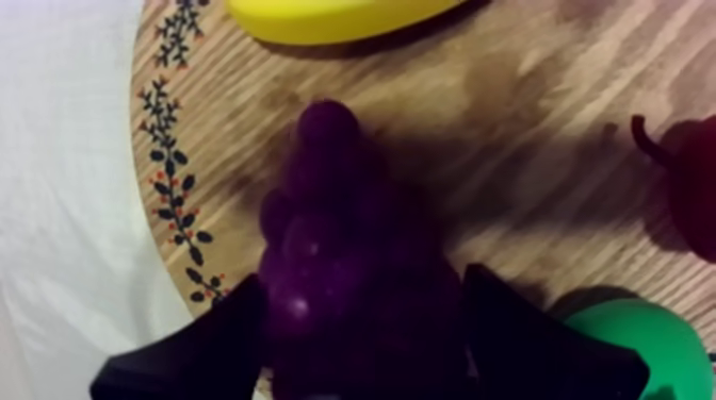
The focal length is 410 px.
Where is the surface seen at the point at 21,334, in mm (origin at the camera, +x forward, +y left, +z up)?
(268, 306, -120)

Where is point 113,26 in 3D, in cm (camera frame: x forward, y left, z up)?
(17.0, 12.5, 9.1)

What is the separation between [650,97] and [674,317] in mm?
77

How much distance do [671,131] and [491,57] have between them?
0.075 m

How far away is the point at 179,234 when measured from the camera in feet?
0.561

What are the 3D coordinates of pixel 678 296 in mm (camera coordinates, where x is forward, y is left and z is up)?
(129, -132, -39)

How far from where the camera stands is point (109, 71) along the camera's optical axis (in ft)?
0.577

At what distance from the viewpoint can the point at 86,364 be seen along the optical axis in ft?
0.789

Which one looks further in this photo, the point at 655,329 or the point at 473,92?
the point at 473,92

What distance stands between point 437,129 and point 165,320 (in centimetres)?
17.2

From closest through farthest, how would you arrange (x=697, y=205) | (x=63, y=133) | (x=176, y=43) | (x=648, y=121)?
1. (x=697, y=205)
2. (x=648, y=121)
3. (x=176, y=43)
4. (x=63, y=133)

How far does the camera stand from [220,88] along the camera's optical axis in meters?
0.154

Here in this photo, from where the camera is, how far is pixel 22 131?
0.675 ft

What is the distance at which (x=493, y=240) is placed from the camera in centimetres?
14.6

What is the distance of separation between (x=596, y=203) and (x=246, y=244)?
13.8cm

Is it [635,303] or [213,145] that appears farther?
[213,145]

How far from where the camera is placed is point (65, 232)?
0.212 m

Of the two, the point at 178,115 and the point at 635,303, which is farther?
the point at 178,115

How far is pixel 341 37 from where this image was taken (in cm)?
12.1

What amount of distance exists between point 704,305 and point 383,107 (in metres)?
0.159

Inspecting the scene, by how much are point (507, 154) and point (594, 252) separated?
0.051 m

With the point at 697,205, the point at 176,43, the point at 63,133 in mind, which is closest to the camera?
the point at 697,205

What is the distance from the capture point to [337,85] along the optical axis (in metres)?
0.147
